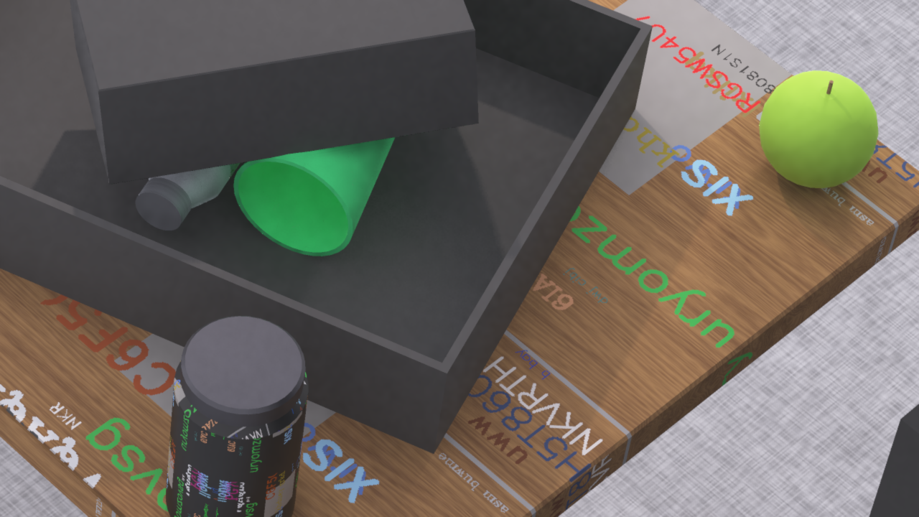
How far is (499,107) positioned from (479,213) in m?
0.09

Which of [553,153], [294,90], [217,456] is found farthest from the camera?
[553,153]

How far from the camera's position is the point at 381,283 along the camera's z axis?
2211 millimetres

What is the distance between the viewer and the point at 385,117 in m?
2.17

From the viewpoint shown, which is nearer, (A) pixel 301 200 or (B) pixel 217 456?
(B) pixel 217 456

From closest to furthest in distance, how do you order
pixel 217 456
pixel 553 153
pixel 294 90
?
1. pixel 217 456
2. pixel 294 90
3. pixel 553 153

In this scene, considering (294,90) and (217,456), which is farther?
(294,90)

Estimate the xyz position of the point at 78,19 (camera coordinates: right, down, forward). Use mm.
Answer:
(-220, -138, 2177)

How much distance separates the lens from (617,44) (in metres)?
2.28

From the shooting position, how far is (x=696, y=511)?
311.8 cm

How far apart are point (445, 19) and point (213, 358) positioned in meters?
0.27

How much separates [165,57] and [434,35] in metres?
0.15

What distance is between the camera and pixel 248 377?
2.00m

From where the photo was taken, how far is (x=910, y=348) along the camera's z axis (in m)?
3.25

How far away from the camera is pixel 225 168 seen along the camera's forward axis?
2.21 meters

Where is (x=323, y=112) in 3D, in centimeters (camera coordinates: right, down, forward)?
(-7.8, -8.3, 215.5)

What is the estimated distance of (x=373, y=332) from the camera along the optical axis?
2.19 m

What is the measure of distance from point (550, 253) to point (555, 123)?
10.2 cm

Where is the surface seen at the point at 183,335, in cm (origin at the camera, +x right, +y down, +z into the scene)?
(-15.8, 4.4, 216.3)

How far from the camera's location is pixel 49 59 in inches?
90.39

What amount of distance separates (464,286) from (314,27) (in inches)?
7.25

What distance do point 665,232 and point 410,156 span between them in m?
0.16
